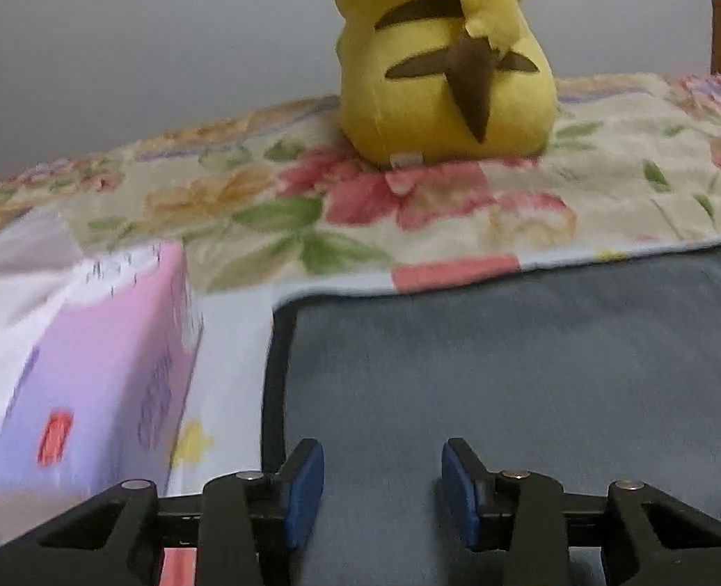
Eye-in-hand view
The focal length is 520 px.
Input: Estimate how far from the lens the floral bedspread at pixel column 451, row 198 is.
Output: 0.430 meters
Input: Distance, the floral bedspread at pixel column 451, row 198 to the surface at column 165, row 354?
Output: 0.294 meters
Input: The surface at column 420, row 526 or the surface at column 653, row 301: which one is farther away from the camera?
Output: The surface at column 653, row 301
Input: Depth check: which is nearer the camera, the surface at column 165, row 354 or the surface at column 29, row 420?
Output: The surface at column 29, row 420
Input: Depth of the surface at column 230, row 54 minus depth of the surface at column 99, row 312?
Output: 1.127 meters
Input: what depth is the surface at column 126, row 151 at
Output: 0.681 meters
